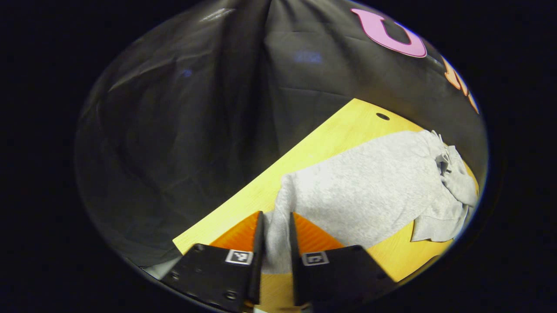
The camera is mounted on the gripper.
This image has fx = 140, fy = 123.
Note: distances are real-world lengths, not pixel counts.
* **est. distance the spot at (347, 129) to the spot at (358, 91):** 13.3 in
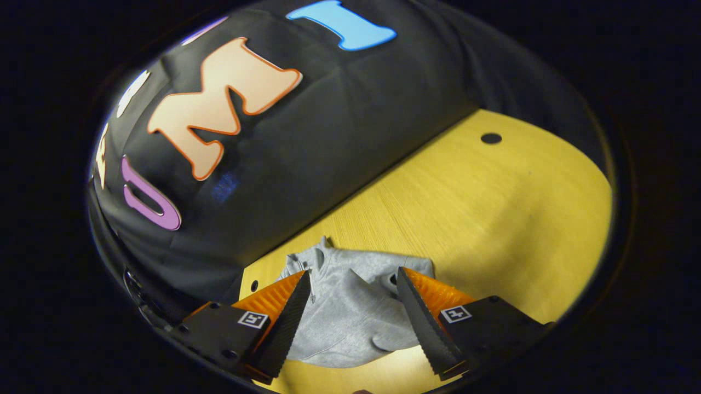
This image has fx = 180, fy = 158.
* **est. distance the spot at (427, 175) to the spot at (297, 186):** 11.8 in
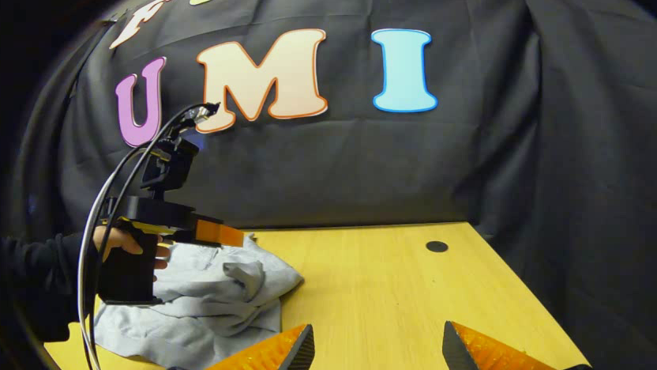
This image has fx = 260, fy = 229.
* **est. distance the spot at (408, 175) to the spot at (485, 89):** 14.9 in
